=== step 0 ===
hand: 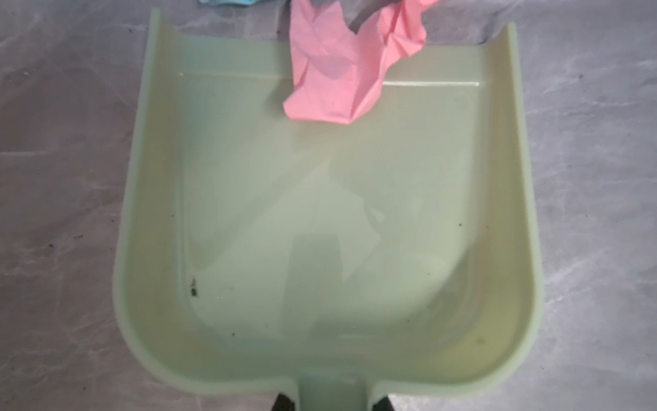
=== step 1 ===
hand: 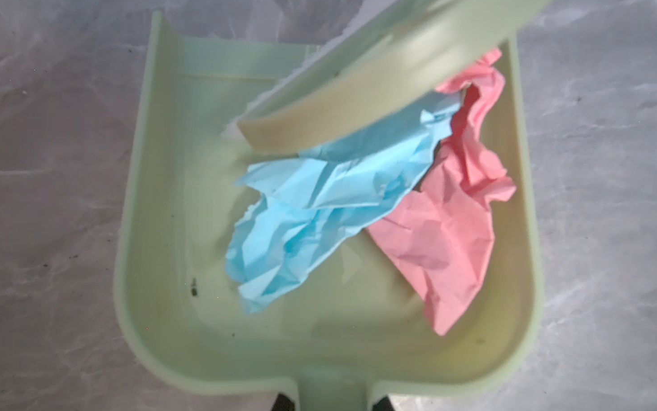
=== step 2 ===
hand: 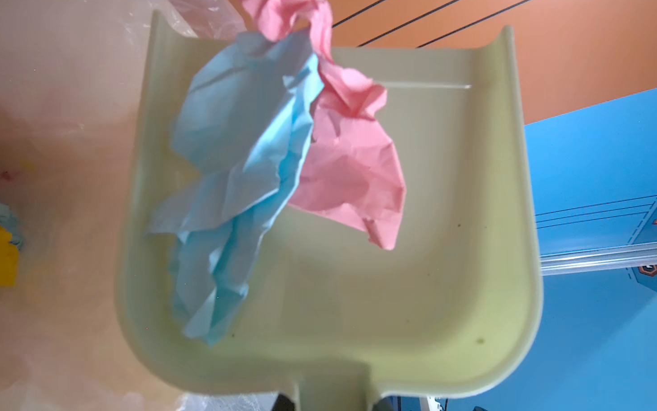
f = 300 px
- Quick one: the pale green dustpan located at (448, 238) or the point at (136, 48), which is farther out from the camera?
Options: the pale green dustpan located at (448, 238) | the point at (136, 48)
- the point at (136, 48)
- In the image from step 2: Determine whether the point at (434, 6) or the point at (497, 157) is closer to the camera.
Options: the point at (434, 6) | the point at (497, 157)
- the point at (497, 157)
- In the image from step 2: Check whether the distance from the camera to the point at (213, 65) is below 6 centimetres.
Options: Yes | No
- No
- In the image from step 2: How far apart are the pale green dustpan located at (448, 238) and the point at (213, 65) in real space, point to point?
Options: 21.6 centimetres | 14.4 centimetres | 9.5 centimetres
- 9.5 centimetres
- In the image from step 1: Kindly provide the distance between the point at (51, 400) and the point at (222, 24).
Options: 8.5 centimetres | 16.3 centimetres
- 16.3 centimetres
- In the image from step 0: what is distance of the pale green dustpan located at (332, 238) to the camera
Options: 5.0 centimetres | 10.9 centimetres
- 10.9 centimetres
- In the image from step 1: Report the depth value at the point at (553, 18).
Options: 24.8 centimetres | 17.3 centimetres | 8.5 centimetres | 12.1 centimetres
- 12.1 centimetres
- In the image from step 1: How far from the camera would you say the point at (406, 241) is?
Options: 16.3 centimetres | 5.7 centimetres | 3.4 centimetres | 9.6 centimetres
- 9.6 centimetres
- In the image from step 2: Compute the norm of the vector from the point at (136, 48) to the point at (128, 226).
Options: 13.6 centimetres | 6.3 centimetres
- 13.6 centimetres
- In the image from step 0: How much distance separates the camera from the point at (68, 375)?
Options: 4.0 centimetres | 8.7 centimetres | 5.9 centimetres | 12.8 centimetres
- 12.8 centimetres
